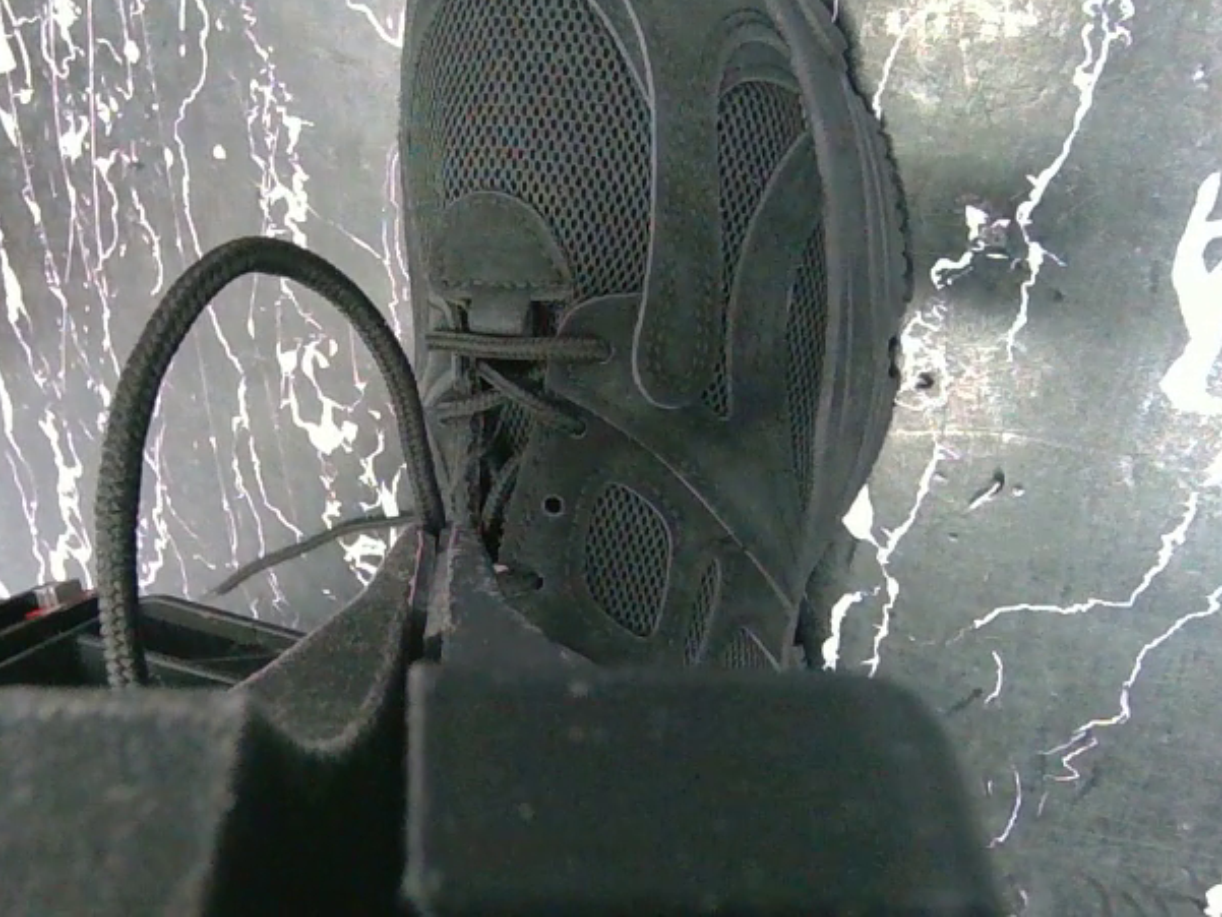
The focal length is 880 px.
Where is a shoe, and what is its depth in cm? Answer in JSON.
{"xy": [657, 236], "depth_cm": 15.8}
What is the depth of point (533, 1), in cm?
15.3
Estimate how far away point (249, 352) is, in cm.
32.7
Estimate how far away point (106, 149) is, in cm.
32.7
